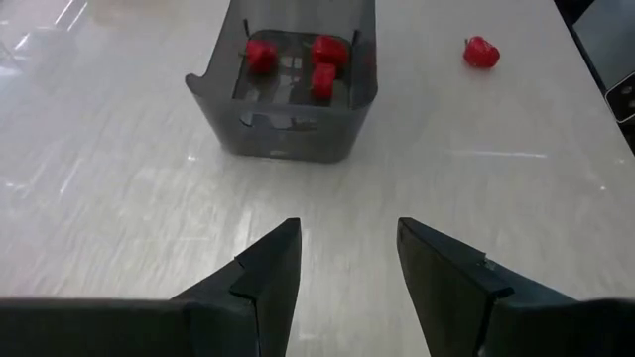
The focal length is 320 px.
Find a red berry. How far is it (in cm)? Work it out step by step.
Position in the image: (481, 55)
Edges: (465, 43), (494, 64)
Span in pixels = sqrt((494 - 465)**2 + (64 - 43)**2) = 36 px
Real span ~ 4.0 cm
Distance = focal length * real span / span in pixels = 320 * 4.0 / 36 = 35.6 cm
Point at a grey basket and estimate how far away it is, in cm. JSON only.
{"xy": [270, 123], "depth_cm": 24.0}
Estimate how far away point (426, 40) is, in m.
0.386
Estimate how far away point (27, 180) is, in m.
0.269
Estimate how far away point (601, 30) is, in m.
0.428
